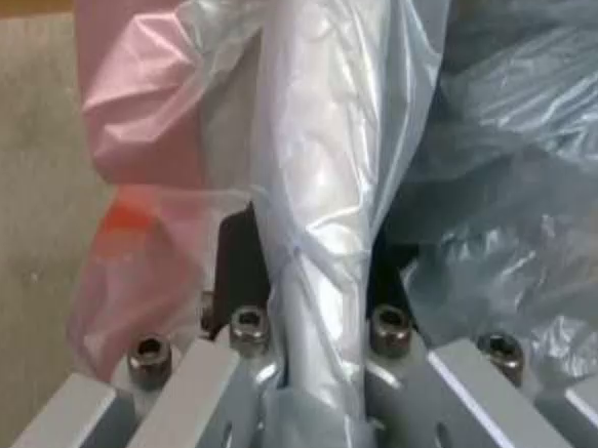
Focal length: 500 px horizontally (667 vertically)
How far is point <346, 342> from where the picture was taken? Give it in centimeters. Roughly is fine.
10 cm
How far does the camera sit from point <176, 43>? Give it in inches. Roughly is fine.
6 in
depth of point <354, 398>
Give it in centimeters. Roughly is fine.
10 cm
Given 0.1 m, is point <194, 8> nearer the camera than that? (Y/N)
N
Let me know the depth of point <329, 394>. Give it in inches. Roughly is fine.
4 in
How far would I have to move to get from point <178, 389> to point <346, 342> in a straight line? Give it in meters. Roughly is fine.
0.03 m
